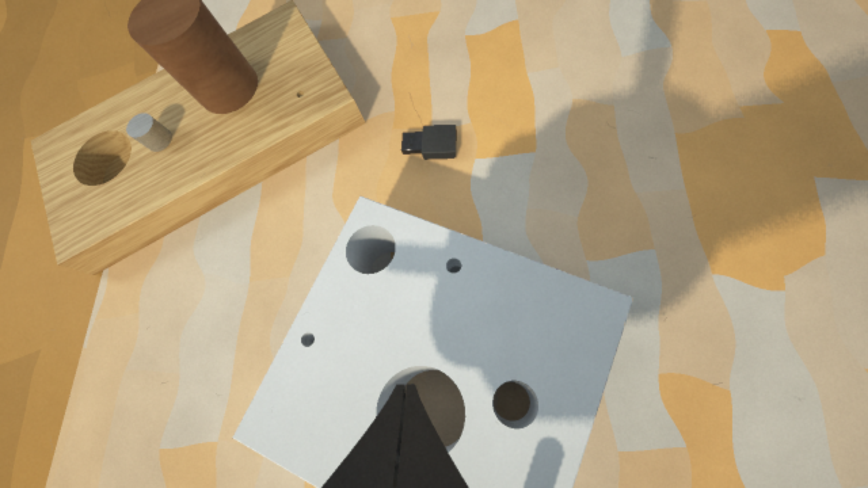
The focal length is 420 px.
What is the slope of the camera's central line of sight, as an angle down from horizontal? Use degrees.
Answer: around 70 degrees
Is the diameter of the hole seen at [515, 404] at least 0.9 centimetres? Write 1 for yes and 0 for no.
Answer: 1
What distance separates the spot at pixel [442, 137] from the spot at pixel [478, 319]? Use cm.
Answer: around 11.1 centimetres
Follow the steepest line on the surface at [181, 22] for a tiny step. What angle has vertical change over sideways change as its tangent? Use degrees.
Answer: around 0 degrees
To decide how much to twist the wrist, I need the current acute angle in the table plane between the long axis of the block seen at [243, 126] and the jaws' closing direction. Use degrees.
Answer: around 29 degrees
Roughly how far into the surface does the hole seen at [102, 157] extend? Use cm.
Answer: around 2.0 centimetres
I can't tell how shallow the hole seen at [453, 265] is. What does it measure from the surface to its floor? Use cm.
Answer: around 1.3 centimetres
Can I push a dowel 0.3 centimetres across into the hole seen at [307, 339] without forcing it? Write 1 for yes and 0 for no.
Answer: 1
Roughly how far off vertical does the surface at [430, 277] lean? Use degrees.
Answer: around 90 degrees
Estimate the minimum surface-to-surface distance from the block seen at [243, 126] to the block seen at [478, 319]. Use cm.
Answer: around 6.4 centimetres
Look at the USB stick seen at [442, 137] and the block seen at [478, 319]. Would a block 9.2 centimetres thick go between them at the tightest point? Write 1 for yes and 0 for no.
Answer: 0
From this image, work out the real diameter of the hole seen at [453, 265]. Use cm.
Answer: around 0.7 centimetres
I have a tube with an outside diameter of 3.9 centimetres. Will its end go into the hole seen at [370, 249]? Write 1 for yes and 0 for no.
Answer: 0
